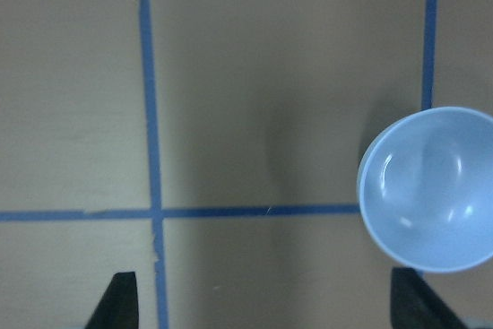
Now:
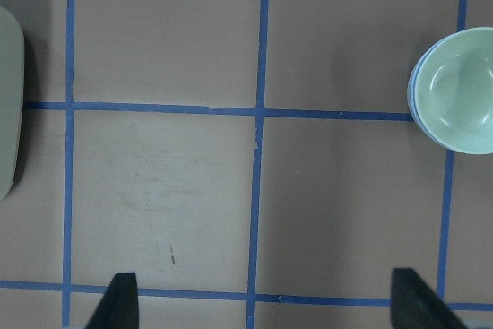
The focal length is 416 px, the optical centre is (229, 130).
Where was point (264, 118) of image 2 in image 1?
[165, 221]
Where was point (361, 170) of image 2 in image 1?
[299, 281]
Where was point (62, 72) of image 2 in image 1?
out of view
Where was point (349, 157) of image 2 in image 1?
[282, 265]
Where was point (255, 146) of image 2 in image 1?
[156, 258]
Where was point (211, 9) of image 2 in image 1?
[74, 72]
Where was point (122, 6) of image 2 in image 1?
out of view
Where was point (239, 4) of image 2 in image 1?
[114, 64]
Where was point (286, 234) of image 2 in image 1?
out of view
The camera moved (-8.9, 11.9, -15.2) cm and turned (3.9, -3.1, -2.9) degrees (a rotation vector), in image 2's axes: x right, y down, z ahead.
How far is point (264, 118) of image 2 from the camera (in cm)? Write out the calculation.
Same point in image 1: (165, 221)
Lens distortion: small
Corrected for the turn = (165, 221) rotated by (-3.9, 3.1, 2.9) degrees = (182, 248)
Parallax in y = 248 - 118 = 130 px
Pixels from centre = 248 - 130 = 118 px
Depth = (focal length * move down - pixels from centre * move ahead) / parallax = (416 * 11.9 - 118 * (-15.2)) / 130 = (4950.4 - (-1793.6)) / 130 = 6744 / 130 = 51.9 cm
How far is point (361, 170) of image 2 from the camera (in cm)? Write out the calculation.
Same point in image 1: (299, 281)
Lens distortion: small
Corrected for the turn = (299, 281) rotated by (-3.9, 3.1, 2.9) degrees = (316, 320)
Parallax in y = 320 - 170 = 150 px
Pixels from centre = 320 - 130 = 190 px
Depth = (focal length * move down - pixels from centre * move ahead) / parallax = (416 * 11.9 - 190 * (-15.2)) / 150 = (4950.4 - (-2888)) / 150 = 7838.4 / 150 = 52.3 cm
